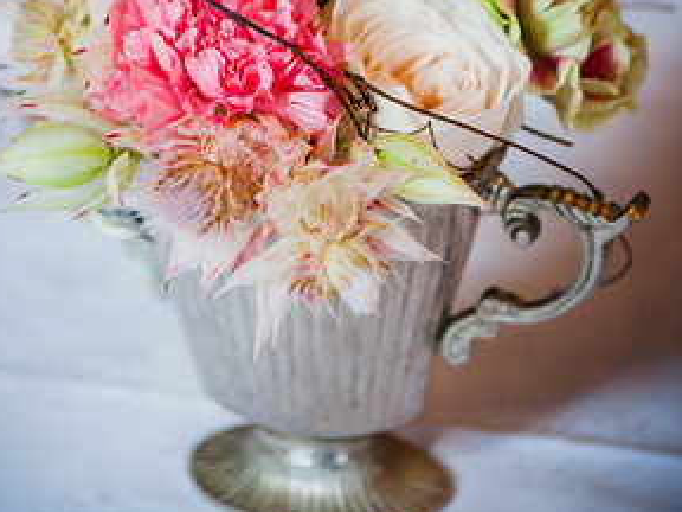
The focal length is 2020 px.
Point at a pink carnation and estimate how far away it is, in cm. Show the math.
Location: (214, 43)
Opposite edges: (114, 55), (318, 27)
Size in the image = sqrt((318 - 114)^2 + (55 - 27)^2) = 206 px
True size: about 5.9 cm
Depth = focal length * true size / size in the image = 2020 * 5.9 / 206 = 57.9 cm
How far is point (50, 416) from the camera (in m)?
0.72
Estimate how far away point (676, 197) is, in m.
0.85
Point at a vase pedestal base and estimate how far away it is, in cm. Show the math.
Location: (320, 480)
Opposite edges: (192, 468), (453, 489)
Size in the image = sqrt((453 - 192)^2 + (489 - 468)^2) = 262 px
True size: about 8.8 cm
Depth = focal length * true size / size in the image = 2020 * 8.8 / 262 = 67.8 cm
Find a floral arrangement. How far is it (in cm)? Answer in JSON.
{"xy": [299, 62], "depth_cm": 57.6}
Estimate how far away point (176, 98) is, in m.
0.57
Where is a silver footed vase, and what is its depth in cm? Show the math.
Location: (365, 368)
Opposite edges: (204, 491), (645, 197)
Size in the image = sqrt((645 - 204)^2 + (491 - 197)^2) = 530 px
True size: about 17.3 cm
Depth = focal length * true size / size in the image = 2020 * 17.3 / 530 = 65.9 cm
